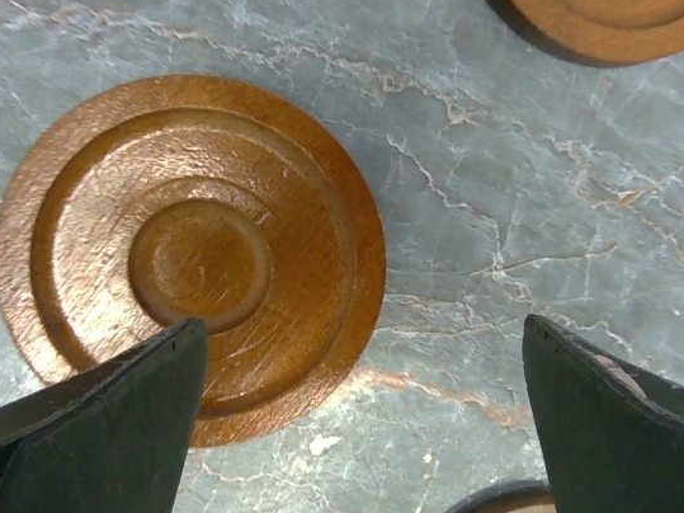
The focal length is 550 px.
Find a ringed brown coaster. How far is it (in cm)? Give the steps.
Pixel: (190, 206)
Edge pixels: (15, 175), (372, 329)
Apparent size = √((372 - 15)² + (329 - 175)²) = 389 px
Actual size ≈ 11.2 cm
Distance from the camera = focal length · actual size / apparent size = 550 · 11.2 / 389 = 15.8 cm
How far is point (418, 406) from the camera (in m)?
0.190
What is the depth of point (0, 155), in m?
0.153
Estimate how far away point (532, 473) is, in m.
0.204
